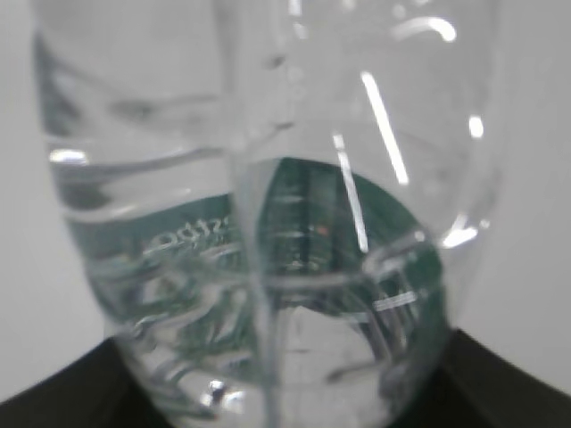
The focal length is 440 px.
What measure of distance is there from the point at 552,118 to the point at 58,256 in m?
0.379

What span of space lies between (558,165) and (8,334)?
38.4 cm

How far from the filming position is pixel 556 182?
0.937 feet

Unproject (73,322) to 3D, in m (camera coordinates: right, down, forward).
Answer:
(-0.177, 0.103, 0.366)

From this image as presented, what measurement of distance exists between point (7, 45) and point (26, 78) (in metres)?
0.026

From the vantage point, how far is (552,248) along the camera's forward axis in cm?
27.9

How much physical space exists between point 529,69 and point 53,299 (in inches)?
15.26

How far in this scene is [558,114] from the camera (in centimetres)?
28.9

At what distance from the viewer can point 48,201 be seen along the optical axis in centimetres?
35.0

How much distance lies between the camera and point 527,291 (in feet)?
0.911

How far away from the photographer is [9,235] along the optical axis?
1.003ft

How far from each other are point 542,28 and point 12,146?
0.372m

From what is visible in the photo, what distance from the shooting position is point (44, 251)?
34.3 cm

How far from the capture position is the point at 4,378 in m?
0.296

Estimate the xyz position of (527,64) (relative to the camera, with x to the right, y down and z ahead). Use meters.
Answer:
(0.159, -0.088, 0.292)

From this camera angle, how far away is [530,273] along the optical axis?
279 mm

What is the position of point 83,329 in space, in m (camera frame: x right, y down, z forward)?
(-0.172, 0.111, 0.372)

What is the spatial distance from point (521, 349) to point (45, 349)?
33.8 centimetres
